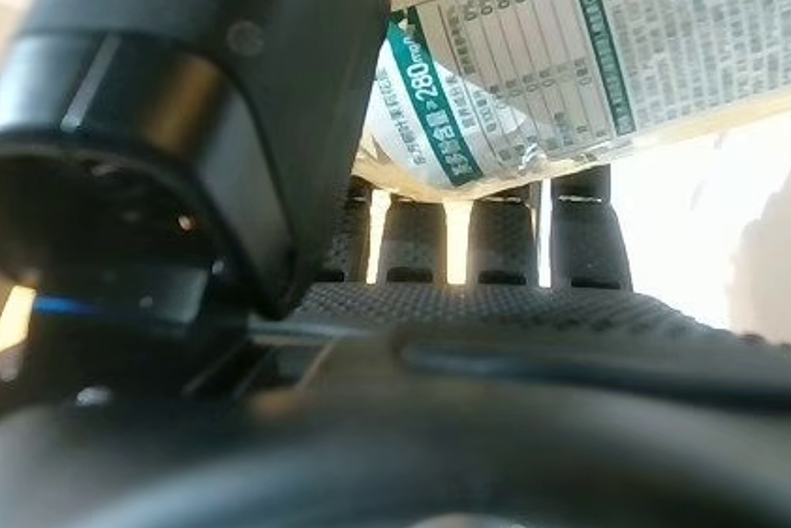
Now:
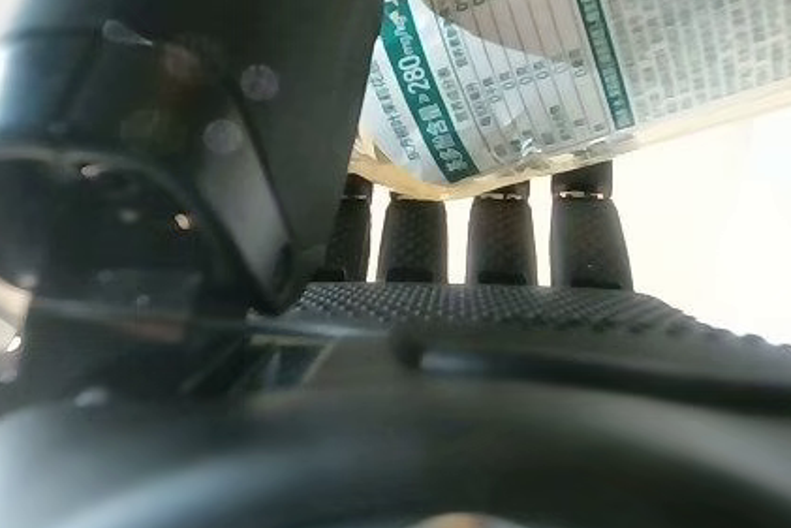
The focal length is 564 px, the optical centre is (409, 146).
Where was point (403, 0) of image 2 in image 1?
moved
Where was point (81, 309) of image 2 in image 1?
moved
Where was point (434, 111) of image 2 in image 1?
moved
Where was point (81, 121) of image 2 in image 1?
on the gripper
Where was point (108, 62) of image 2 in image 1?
on the gripper
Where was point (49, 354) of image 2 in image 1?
on the gripper
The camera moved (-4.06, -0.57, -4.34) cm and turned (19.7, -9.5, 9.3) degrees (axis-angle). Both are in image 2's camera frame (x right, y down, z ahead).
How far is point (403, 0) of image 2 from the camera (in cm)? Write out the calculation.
In image 1: it moved, so can't triangulate
Depth ≈ 9.1 cm
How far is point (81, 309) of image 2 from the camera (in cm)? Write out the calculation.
In image 1: it moved, so can't triangulate
Depth ≈ 5.8 cm
